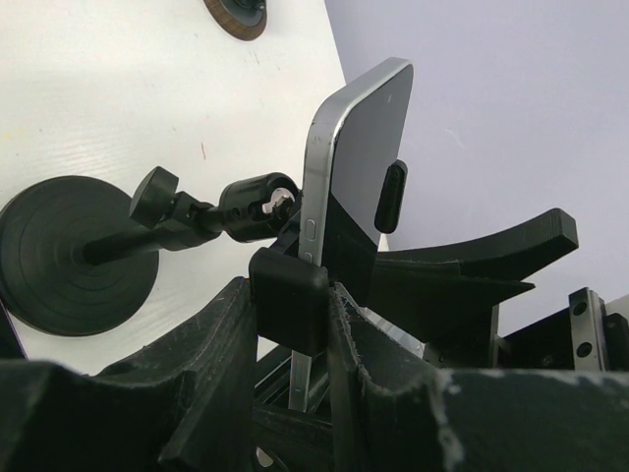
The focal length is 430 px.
- Does point 117,140 appear closer to the camera than point 34,289 in this picture? Answer yes or no.
- no
- Point 195,189 is how far from the camera (centimetres)? Answer in a sentence.
- From where the picture was taken, point 195,189 is about 39.1cm away.
- Work out how far point 212,252 is from the camera's viewpoint. Report lengths in centimetres. Answer in a sentence.
- The range from the camera to point 212,252 is 39.9cm.
- Now find how far point 212,252 is from point 34,289. Report lengths in centimetres. Answer in a sentence.
- Point 212,252 lies at a distance from point 34,289 of about 15.6cm.
- Estimate depth: point 432,346. Report lengths in centimetres. Answer in a sentence.
- The depth of point 432,346 is 23.1cm.
- Distance of point 107,172 from the lens (centimetres)? Answer in a sentence.
- The picture puts point 107,172 at a depth of 32.7cm.
- Please tell me the depth of point 171,310 as seen from the camera. Report lengths in centimetres. Answer in a sentence.
- Point 171,310 appears at a camera distance of 35.5cm.
- What is the distance between point 432,346 and point 117,140, measured point to point (centimetres)? Answer in a sentence.
- The straight-line distance between point 432,346 and point 117,140 is 28.0cm.
